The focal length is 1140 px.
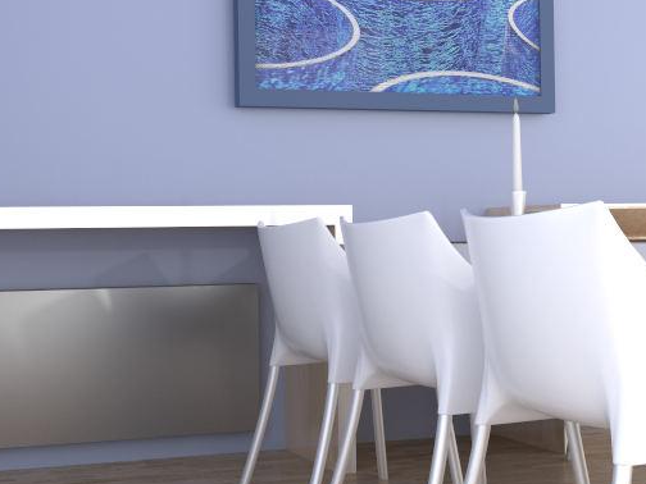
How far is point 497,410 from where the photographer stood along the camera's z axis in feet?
7.44

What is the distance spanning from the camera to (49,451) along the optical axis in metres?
3.67

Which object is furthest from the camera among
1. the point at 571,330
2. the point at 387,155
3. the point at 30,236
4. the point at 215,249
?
the point at 387,155

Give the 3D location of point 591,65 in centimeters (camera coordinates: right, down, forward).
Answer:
(103, -68, 451)

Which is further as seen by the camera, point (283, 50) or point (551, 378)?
point (283, 50)

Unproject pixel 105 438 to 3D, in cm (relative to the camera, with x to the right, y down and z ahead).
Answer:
(-71, 64, 366)

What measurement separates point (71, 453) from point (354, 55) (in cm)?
168

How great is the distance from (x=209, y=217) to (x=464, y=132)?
128 cm

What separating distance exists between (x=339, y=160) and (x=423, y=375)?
5.49ft

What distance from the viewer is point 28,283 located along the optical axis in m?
3.64

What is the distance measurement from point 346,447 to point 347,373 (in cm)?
22

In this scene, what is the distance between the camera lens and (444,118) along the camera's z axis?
4.25 metres

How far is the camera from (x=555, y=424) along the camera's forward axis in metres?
3.95

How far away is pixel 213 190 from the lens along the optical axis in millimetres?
3894

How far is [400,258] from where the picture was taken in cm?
247

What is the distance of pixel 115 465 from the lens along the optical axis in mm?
3695

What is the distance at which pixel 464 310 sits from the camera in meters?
2.43

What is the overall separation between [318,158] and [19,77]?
1.08m

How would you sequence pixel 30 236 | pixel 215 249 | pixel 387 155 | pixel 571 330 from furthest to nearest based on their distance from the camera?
1. pixel 387 155
2. pixel 215 249
3. pixel 30 236
4. pixel 571 330

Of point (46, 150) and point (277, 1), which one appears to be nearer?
point (46, 150)

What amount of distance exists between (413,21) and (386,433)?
149 centimetres

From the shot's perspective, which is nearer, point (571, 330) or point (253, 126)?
point (571, 330)

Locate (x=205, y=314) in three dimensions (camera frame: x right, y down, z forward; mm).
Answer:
(-394, 243, 3798)
